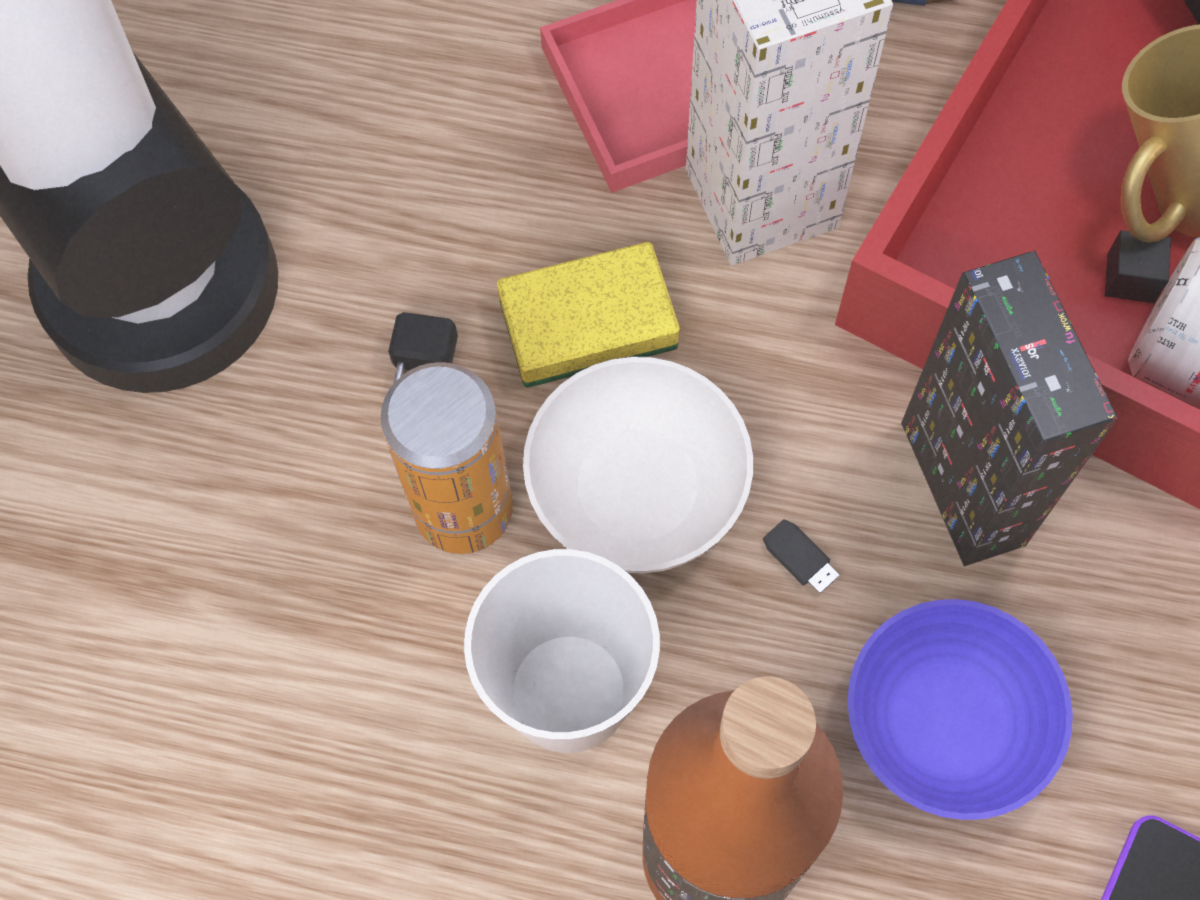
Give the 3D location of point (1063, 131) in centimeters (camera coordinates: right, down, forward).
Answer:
(27.0, -18.6, 95.2)

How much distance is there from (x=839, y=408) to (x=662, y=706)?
0.631ft

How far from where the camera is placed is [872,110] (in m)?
0.963

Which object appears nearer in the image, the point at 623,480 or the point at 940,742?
the point at 940,742

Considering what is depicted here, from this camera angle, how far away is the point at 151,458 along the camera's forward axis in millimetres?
887

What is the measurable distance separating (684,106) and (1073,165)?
228 mm

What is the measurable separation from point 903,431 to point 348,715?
332 millimetres

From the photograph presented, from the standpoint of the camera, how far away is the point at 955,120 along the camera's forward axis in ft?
2.860

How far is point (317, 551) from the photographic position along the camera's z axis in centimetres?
86.6

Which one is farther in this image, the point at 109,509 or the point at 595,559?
the point at 109,509

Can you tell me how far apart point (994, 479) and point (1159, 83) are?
273 millimetres

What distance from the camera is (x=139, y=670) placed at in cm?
84.3

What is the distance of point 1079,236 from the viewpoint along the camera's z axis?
92.6 cm

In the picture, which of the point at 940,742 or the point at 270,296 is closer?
the point at 940,742

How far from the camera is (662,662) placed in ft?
2.759

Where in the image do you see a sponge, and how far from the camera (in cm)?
[588, 313], 88.7 cm

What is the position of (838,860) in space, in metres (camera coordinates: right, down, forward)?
(0.117, 0.202, 0.803)

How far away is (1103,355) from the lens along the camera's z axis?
898 mm
